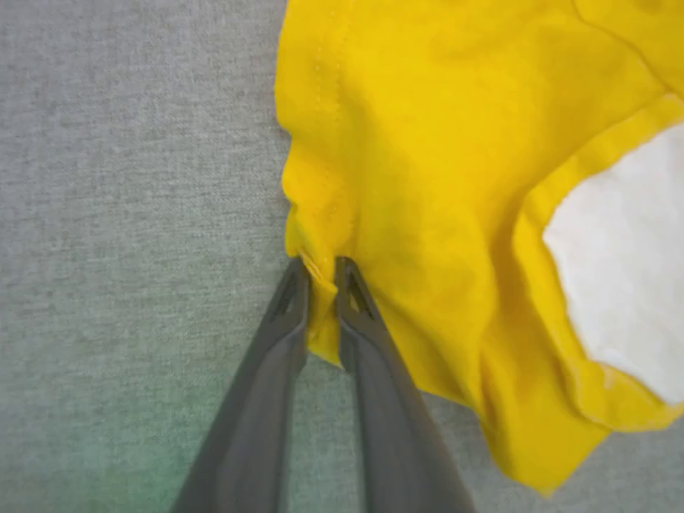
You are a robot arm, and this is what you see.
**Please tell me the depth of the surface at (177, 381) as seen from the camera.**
Approximately 8.9 cm

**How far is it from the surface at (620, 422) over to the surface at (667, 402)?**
Approximately 1.3 cm

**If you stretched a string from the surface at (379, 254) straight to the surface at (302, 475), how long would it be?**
Approximately 6.2 cm

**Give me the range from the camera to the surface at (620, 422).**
Approximately 9.5 cm

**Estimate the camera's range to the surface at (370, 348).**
Approximately 7.3 cm

